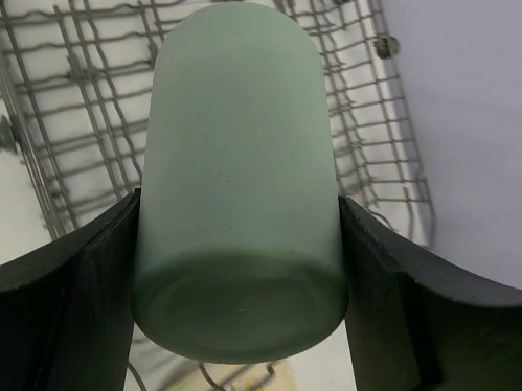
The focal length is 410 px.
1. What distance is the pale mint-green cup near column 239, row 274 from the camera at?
Somewhere near 10.0 centimetres.
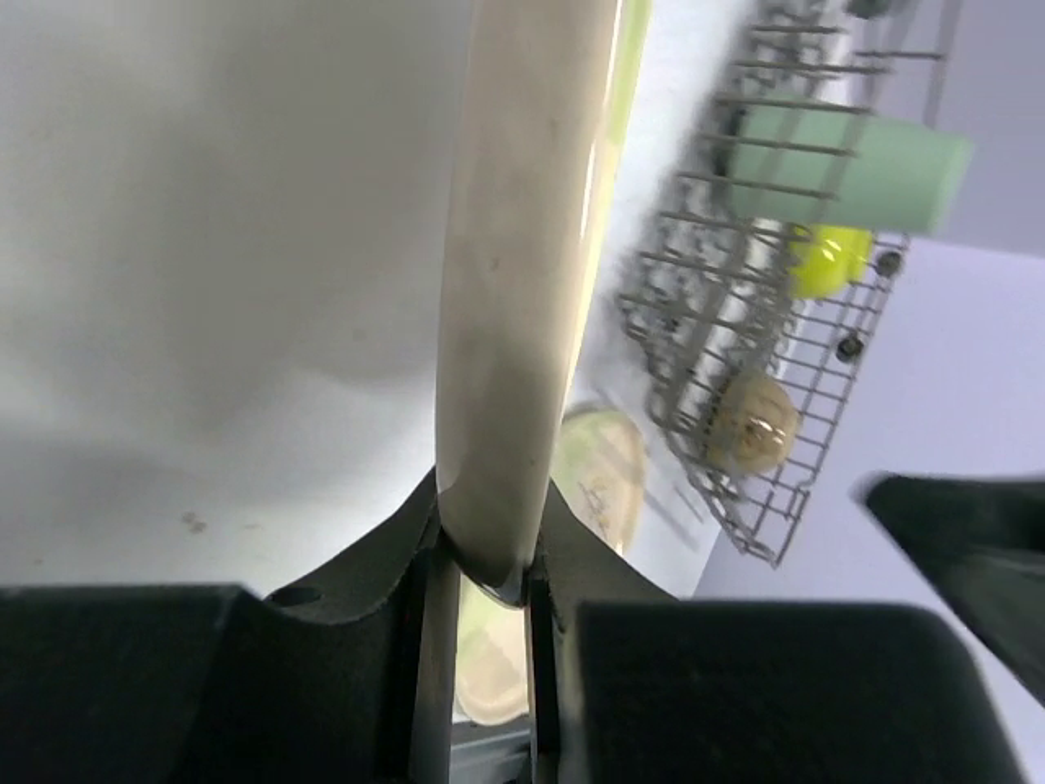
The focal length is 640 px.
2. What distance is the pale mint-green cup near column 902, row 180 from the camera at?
Somewhere near 38.7 centimetres.
